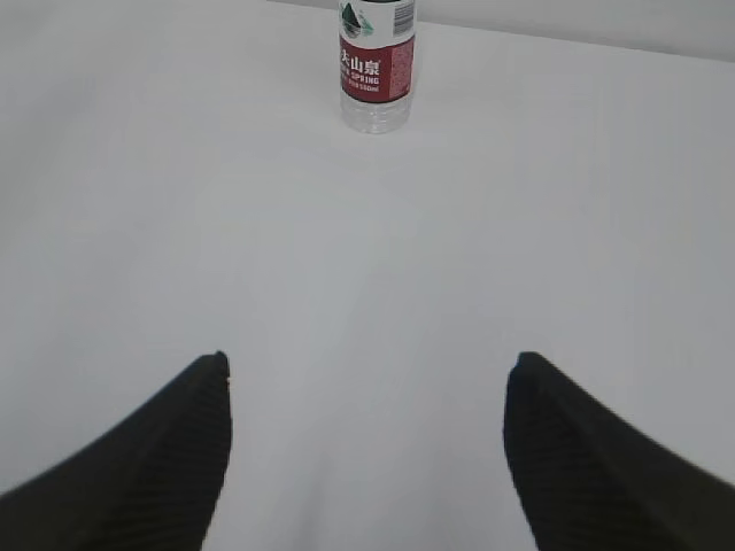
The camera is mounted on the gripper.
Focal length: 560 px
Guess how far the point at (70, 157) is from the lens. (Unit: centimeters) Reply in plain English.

The z-distance from the camera to the point at (70, 157) is 47.4 centimeters.

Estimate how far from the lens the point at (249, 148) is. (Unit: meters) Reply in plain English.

The point at (249, 148) appears at a camera distance of 0.485 meters.

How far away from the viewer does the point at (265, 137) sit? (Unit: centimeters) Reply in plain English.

The depth of the point at (265, 137) is 49.5 centimeters.

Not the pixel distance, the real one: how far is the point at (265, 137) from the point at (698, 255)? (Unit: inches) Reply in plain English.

A string stretched from the point at (265, 137) to the point at (698, 255) would measure 14.1 inches.

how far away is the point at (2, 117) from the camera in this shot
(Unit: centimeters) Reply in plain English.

Along the camera's viewing axis, the point at (2, 117) is 50.4 centimeters out.

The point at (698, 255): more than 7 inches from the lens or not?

yes

